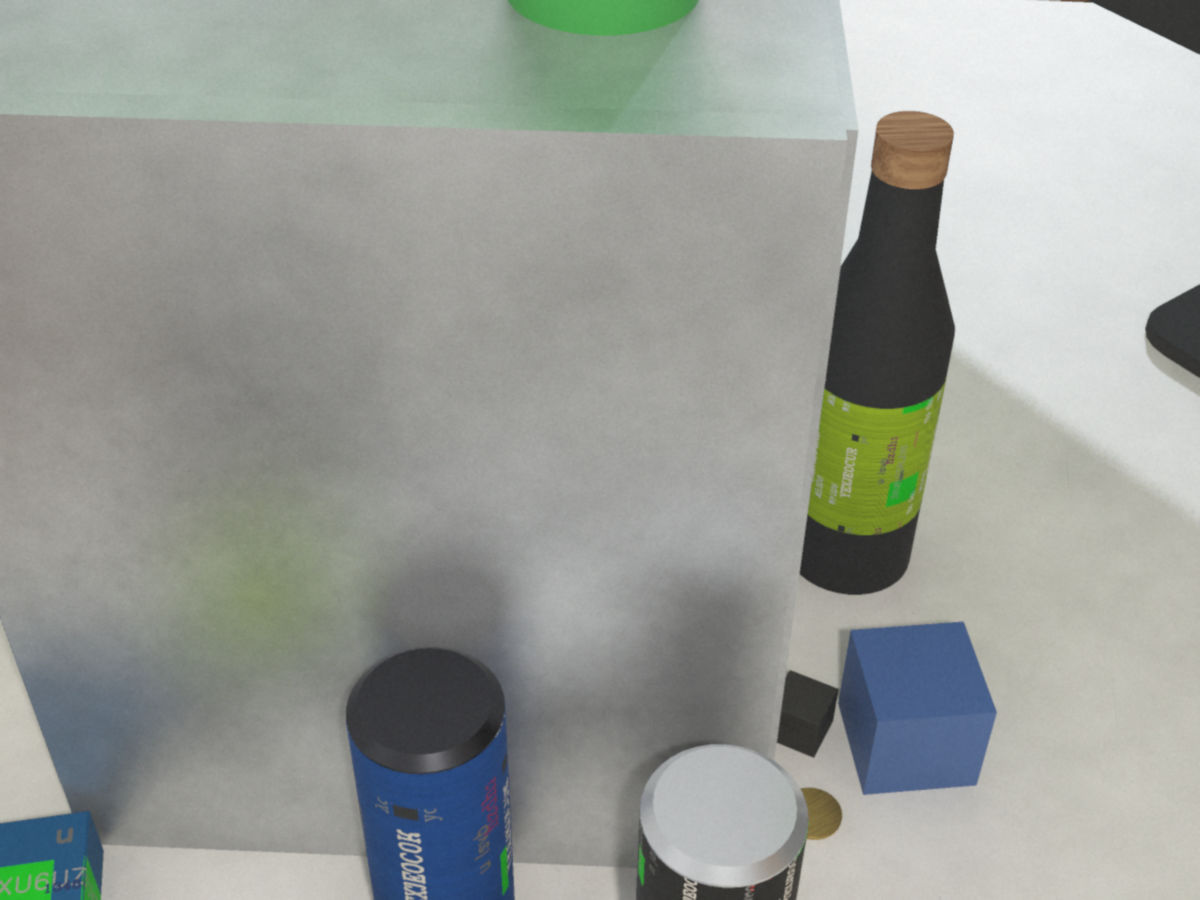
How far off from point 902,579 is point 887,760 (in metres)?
0.13

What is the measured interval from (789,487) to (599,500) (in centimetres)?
5.9

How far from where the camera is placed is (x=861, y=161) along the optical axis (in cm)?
103.0

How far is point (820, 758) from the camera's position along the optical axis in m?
0.68

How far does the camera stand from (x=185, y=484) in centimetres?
50.4

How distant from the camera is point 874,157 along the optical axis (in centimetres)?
61.9

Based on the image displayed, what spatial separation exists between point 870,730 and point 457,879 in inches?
7.30

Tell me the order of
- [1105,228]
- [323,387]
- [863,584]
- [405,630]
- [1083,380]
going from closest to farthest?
[323,387] → [405,630] → [863,584] → [1083,380] → [1105,228]

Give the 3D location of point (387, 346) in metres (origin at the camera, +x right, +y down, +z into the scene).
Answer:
(-0.062, -0.030, 0.463)

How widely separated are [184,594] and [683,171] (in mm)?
236

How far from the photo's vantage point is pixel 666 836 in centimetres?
48.9

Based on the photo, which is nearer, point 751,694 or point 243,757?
point 751,694

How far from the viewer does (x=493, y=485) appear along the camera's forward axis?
498 millimetres

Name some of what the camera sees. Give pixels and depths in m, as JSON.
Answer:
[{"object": "cube", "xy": [915, 707], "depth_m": 0.636}]

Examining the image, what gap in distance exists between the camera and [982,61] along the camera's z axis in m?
1.13

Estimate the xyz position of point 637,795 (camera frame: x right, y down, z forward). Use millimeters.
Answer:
(14, 131, 603)

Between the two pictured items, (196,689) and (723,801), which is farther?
(196,689)

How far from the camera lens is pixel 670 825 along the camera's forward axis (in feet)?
1.61
